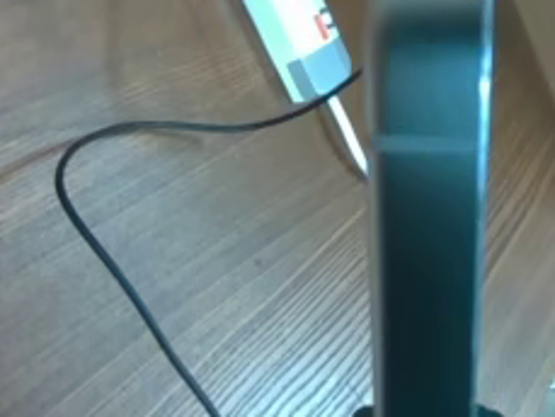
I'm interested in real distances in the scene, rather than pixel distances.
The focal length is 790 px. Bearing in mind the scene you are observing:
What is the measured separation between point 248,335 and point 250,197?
0.088 metres

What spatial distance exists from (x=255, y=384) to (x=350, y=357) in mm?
89

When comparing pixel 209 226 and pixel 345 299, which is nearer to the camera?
pixel 209 226

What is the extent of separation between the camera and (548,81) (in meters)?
0.883

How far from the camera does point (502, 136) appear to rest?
780 mm

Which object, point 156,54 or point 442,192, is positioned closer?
point 442,192

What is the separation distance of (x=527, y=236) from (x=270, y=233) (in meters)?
0.361

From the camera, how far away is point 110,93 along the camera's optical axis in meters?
0.464

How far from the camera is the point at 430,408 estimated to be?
64 mm

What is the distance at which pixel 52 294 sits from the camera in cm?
41.8

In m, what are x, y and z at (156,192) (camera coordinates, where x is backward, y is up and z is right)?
(-0.473, 0.010, -0.066)

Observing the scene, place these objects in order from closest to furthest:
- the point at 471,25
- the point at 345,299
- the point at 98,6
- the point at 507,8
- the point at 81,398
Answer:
1. the point at 471,25
2. the point at 81,398
3. the point at 98,6
4. the point at 345,299
5. the point at 507,8

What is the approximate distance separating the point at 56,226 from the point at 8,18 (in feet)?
0.361

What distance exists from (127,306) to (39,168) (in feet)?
0.279

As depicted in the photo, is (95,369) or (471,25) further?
(95,369)

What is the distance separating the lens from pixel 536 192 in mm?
809

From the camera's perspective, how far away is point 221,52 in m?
0.529

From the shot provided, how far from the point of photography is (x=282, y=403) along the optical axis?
0.508m

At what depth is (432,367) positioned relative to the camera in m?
0.062

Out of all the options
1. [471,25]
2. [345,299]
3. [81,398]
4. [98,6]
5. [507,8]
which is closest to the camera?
[471,25]

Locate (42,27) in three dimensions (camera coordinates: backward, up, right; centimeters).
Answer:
(-44.2, 9.6, -12.1)

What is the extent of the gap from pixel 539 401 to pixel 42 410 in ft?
1.618

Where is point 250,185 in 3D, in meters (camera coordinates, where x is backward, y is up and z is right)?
(-0.523, 0.015, -0.015)
